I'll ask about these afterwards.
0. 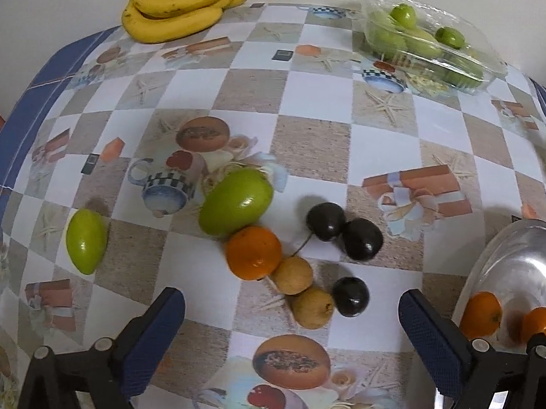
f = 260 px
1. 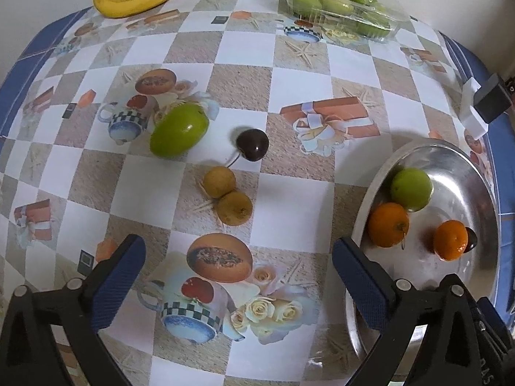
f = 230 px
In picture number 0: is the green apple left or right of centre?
right
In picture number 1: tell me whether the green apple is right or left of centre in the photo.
right
